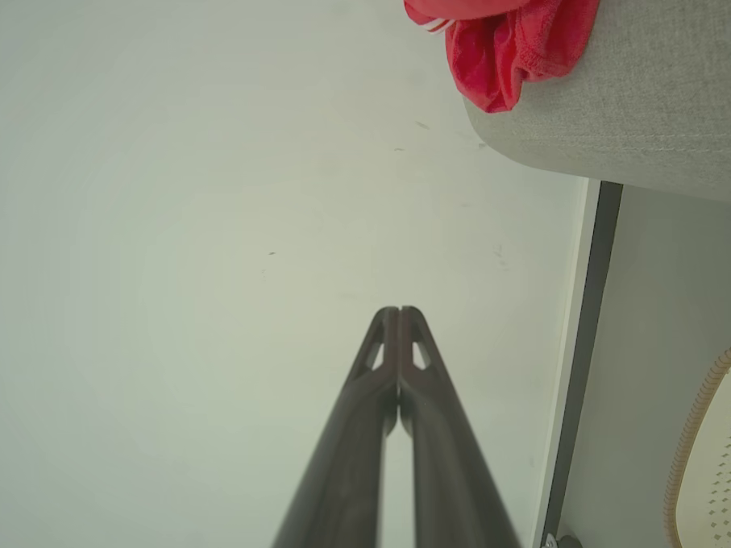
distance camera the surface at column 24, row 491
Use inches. 32in
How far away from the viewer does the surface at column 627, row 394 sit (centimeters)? 64cm
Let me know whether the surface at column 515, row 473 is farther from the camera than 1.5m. no
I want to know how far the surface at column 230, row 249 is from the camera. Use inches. 26in
